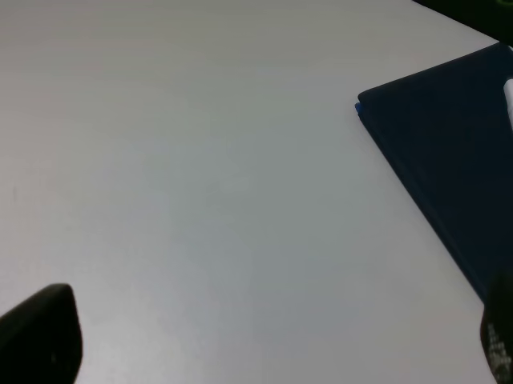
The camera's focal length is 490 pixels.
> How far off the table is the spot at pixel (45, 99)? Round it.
It's 0 cm up.
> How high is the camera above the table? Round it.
It's 35 cm up.
